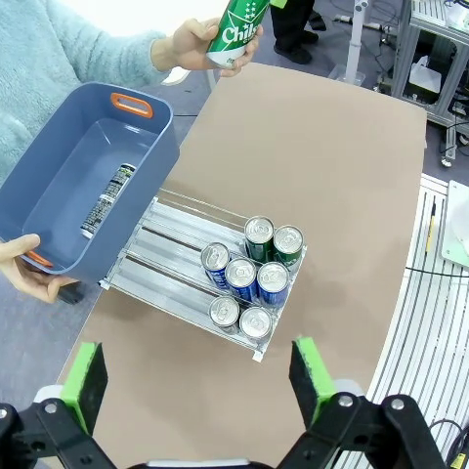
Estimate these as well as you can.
- Does the dark can at 215,254 or the green can at 241,19 sit farther from the camera?
- The dark can.
- In the real world, how wide is the dark can at 215,254 (cm)?
- Roughly 4.0 centimetres.
- What depth does the camera see the blue bin at (cm)?
- Roughly 58.7 centimetres.
- Taking depth into account, what's the distance between the blue beverage can at 241,269 and the dark can at 215,254 (cm)?
- Roughly 5.3 centimetres.
